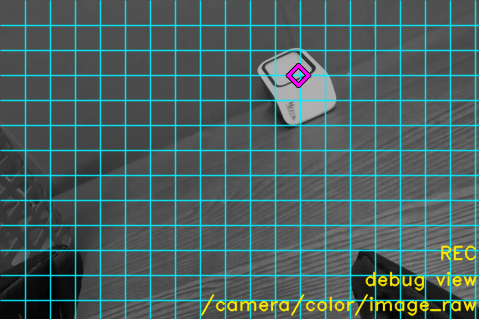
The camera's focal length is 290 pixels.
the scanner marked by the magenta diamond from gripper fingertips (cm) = 42.6
